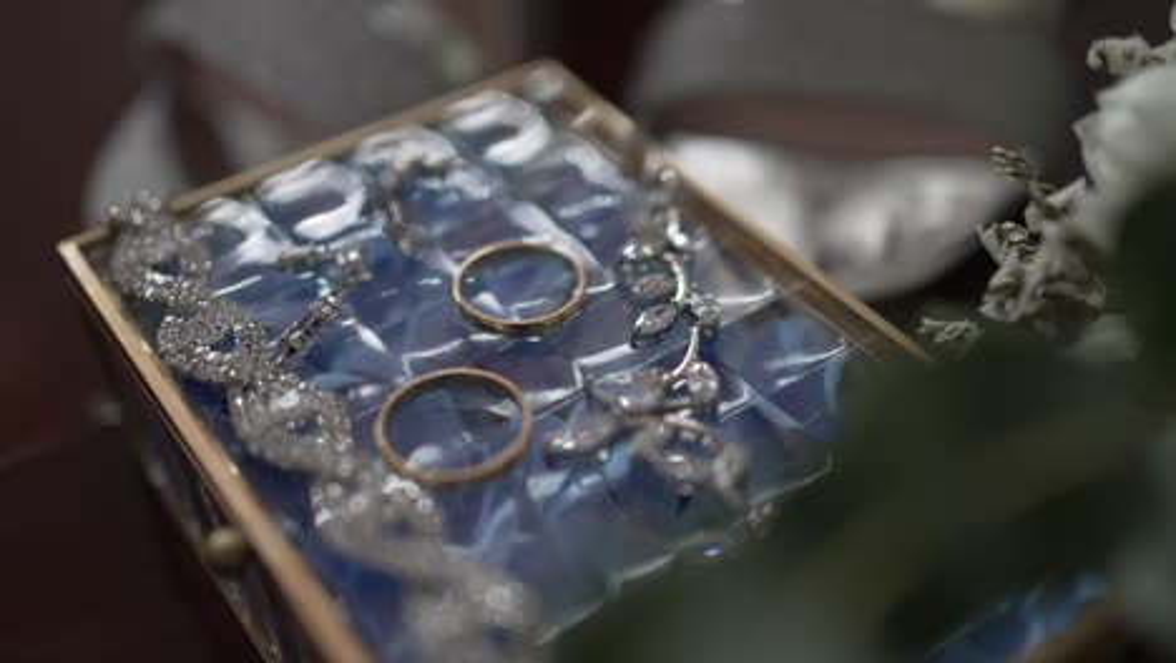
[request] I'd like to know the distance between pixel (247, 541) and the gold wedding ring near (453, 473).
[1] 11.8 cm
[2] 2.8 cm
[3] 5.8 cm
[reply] 2
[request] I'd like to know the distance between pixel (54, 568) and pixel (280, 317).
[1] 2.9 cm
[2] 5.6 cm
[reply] 2
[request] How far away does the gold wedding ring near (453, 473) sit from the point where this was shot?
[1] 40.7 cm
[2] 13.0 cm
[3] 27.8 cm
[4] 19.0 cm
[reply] 3
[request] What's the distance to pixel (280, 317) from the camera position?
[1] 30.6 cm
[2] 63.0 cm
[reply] 1
